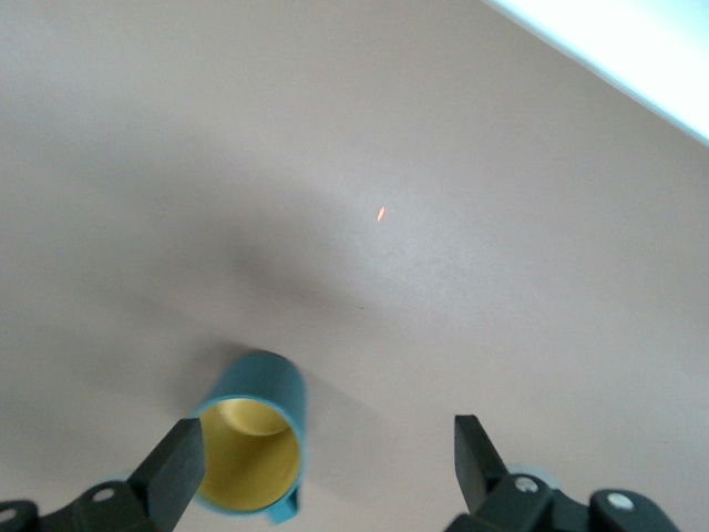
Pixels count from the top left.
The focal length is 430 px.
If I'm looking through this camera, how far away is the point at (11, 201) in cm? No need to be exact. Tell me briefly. About 32 centimeters.
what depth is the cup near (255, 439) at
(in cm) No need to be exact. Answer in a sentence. The camera is 35 centimeters from the cup near (255, 439).
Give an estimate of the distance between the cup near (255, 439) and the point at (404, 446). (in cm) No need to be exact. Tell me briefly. 13 centimeters or so.
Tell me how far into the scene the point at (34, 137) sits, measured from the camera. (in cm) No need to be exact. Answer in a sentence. I'd say 32 centimeters.
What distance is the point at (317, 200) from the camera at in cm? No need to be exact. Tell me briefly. Approximately 34 centimeters.
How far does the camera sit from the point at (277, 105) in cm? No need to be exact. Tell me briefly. Close to 33 centimeters.
